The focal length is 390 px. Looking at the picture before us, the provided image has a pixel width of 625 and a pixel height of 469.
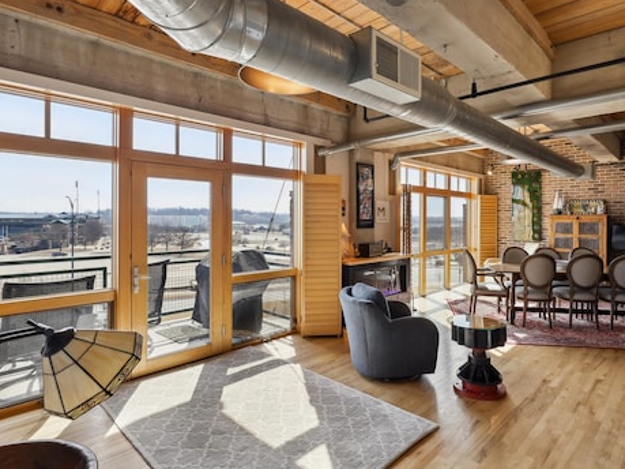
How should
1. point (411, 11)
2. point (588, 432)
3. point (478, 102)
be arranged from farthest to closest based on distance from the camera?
point (478, 102) → point (588, 432) → point (411, 11)

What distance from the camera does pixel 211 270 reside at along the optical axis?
4421 millimetres

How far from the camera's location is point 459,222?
327 inches

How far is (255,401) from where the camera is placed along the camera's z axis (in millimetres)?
3348

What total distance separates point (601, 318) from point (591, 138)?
2.70 meters

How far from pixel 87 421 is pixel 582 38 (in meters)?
4.94

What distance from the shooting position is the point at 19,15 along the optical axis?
3.12 meters

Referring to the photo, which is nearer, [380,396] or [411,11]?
[411,11]

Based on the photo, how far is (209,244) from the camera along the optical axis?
4.42 m

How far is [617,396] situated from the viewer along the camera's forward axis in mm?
3136

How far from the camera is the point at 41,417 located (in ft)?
10.8

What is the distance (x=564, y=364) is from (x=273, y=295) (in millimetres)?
3362

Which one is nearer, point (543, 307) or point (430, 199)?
point (543, 307)

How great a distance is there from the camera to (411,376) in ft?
11.8

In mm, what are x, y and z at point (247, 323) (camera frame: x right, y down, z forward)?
(-748, 1047, 4837)

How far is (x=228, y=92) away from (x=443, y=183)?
16.8 ft

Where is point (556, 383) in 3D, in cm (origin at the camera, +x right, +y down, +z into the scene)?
(222, 136, 342)

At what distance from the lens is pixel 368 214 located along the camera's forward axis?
5.90 metres

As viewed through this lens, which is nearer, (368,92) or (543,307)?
(368,92)

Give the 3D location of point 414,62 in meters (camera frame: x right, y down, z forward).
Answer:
(0.65, -1.09, 2.40)

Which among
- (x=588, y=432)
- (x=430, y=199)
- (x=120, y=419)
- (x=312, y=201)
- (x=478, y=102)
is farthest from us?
(x=430, y=199)

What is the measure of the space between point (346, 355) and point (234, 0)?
361 cm

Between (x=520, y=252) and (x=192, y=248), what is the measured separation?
5190mm
